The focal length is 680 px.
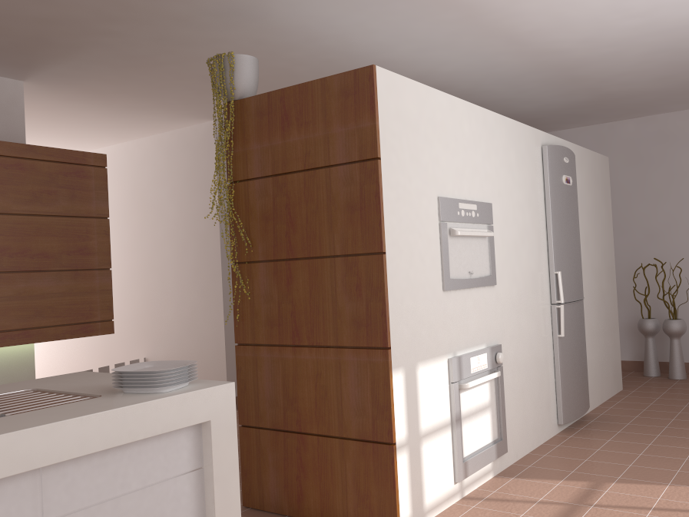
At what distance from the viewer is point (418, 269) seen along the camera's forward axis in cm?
309

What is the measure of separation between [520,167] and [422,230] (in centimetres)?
133

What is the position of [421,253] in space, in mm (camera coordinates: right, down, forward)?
(352, -25, 3119)

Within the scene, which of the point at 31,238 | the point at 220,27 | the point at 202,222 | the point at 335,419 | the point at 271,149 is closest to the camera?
the point at 335,419

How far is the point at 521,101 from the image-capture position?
575 centimetres

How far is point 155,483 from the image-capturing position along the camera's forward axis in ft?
6.44

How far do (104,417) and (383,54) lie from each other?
10.5 ft

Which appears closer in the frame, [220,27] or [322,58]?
[220,27]

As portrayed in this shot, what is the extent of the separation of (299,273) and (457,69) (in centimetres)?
235

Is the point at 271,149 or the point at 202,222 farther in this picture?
the point at 202,222

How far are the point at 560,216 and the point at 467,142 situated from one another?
1301 mm

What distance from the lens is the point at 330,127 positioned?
9.88ft

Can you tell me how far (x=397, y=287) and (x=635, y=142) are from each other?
4.78 m

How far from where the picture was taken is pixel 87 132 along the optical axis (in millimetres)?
6121

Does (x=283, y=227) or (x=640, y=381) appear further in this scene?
(x=640, y=381)

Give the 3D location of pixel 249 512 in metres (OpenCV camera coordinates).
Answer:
(-0.46, 1.22, 3.28)

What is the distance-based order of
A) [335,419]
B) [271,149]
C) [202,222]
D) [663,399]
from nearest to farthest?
[335,419] < [271,149] < [663,399] < [202,222]

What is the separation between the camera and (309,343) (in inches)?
122

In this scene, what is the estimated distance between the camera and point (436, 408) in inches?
124

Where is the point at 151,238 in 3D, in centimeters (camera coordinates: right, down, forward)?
(-181, -19, 641)

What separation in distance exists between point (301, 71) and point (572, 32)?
5.72 feet

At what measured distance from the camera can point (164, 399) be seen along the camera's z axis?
195 cm

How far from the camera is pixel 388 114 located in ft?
9.68
